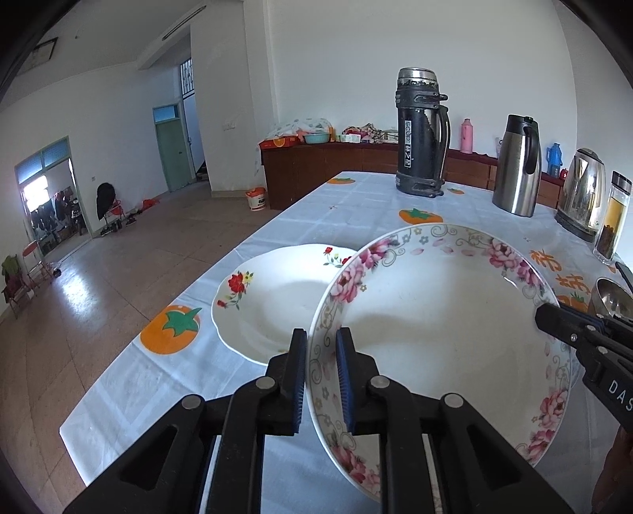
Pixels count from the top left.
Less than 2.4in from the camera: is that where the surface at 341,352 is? nope
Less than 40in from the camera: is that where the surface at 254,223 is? nope
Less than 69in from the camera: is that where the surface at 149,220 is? nope
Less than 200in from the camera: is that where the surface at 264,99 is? yep
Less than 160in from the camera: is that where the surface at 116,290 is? yep
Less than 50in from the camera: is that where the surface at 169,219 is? nope
